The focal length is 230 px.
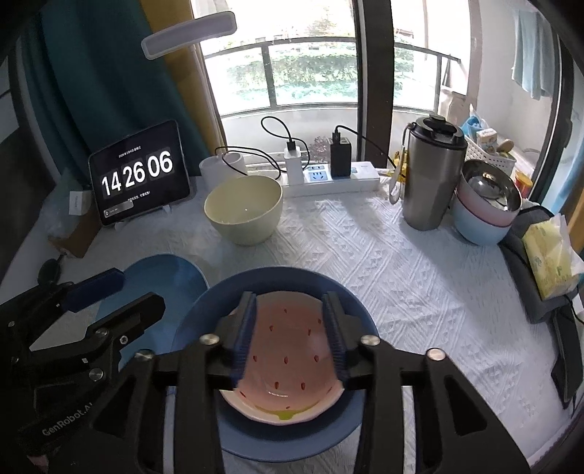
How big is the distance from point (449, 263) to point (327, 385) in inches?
9.49

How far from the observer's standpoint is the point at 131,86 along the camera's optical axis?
0.964 ft

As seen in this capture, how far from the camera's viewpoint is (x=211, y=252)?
1.098 feet

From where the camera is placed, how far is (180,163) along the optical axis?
0.401 meters

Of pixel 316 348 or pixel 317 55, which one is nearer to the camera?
pixel 316 348

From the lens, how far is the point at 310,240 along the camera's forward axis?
0.332 metres

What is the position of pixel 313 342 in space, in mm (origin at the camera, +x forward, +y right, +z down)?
(210, 25, 107)

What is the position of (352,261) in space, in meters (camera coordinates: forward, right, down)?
(0.297, 0.086, 0.031)

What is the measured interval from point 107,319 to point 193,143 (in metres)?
0.421

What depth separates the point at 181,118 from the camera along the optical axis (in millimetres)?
364

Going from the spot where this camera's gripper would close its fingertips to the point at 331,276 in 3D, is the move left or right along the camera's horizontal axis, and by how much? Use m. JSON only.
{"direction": "right", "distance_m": 0.054}

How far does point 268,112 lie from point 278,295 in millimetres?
1843

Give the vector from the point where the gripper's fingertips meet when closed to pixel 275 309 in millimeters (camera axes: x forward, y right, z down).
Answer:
(83, -14, 34)

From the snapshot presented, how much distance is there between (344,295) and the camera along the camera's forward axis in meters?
0.176

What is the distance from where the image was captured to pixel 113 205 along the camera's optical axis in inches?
15.19

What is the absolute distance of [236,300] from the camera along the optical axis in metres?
0.202

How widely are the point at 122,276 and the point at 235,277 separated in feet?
0.329

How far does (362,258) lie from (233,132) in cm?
185.3

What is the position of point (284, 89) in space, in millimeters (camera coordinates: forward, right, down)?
(1582, -39, -1240)

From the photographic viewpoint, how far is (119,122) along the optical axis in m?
0.347

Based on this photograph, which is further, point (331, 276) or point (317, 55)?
point (317, 55)

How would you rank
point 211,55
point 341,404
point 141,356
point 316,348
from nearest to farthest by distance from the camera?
point 141,356 → point 341,404 → point 316,348 → point 211,55

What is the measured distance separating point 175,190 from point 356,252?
36.7cm

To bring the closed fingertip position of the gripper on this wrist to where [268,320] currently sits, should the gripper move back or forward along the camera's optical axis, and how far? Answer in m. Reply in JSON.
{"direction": "forward", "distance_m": 0.090}

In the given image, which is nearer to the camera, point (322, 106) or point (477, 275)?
point (477, 275)

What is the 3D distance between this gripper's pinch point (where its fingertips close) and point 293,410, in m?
0.109

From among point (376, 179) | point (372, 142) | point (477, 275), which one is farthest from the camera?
point (372, 142)
